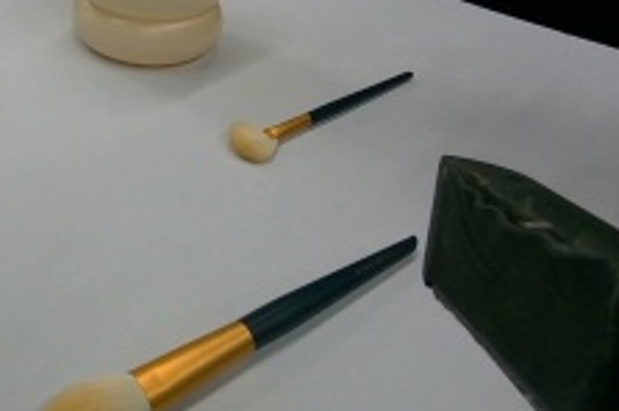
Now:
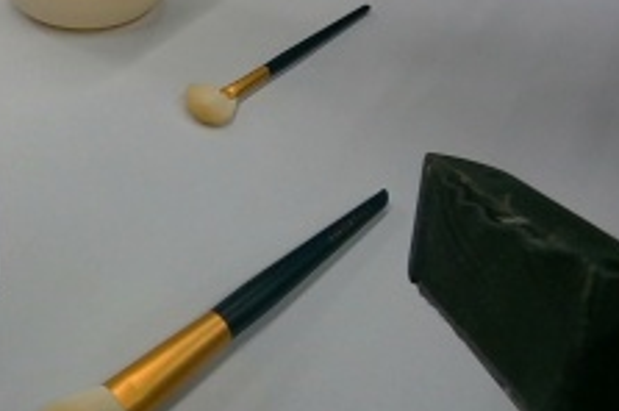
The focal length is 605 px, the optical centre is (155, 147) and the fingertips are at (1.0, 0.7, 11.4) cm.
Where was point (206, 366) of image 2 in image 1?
[228, 372]
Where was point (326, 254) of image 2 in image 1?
[353, 285]
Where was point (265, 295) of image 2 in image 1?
[290, 314]
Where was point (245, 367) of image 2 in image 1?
[267, 378]
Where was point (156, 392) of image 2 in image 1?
[178, 388]
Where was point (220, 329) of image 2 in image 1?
[245, 338]
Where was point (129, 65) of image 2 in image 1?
[177, 100]
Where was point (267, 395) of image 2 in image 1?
[285, 407]
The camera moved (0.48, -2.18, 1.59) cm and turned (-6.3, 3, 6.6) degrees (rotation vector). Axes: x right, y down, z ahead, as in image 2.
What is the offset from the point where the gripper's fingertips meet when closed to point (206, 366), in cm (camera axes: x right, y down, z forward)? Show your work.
Same point in image 1: (228, 372)
Lens distortion: small
Without the rotation = (228, 372) rotated by (6.3, -3, -6.6) degrees = (215, 290)
Parallax in y = 290 - 366 = -76 px
Pixels from centre = 290 - 147 = 143 px
Depth = (focal length * move down - pixels from centre * move ahead) / parallax = (605 * (-2.18) - 143 * 1.59) / (-76) = (-1318.9 - 227.37) / (-76) = -1546.27 / (-76) = 20.3 cm
Right of the camera = (x - centre x) * depth / focal length = (206 - 155) * 20.3 / 605 = 1.7 cm
Down from the camera = (y - centre y) * depth / focal length = (366 - 147) * 20.3 / 605 = 7.3 cm
Offset = (right, down, depth) - fingertips = (1.7, 7.3, 20.3) - (1.0, 0.7, 11.4) = (0.7, 6.6, 8.9) cm
Between the fingers? no
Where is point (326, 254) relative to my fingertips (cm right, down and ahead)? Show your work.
Same point in image 1: (353, 285)
Lens distortion: small
Without the rotation = (353, 285) rotated by (6.3, -3, -6.6) degrees = (326, 194)
Parallax in y = 194 - 254 = -60 px
Pixels from centre = 194 - 147 = 47 px
Depth = (focal length * move down - pixels from centre * move ahead) / parallax = (605 * (-2.18) - 47 * 1.59) / (-60) = (-1318.9 - 74.73) / (-60) = -1393.63 / (-60) = 23.2 cm
Right of the camera = (x - centre x) * depth / focal length = (326 - 155) * 23.2 / 605 = 6.6 cm
Down from the camera = (y - centre y) * depth / focal length = (254 - 147) * 23.2 / 605 = 4.1 cm
Offset = (right, down, depth) - fingertips = (6.6, 4.1, 23.2) - (1.0, 0.7, 11.4) = (5.6, 3.4, 11.8) cm
Between the fingers? no
